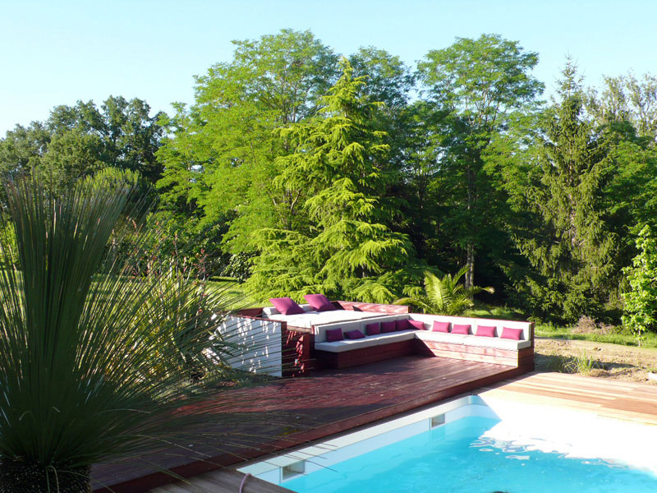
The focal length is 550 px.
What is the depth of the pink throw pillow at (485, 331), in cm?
1009.4
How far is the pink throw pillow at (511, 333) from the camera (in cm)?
974.2
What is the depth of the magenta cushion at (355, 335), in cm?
962.5
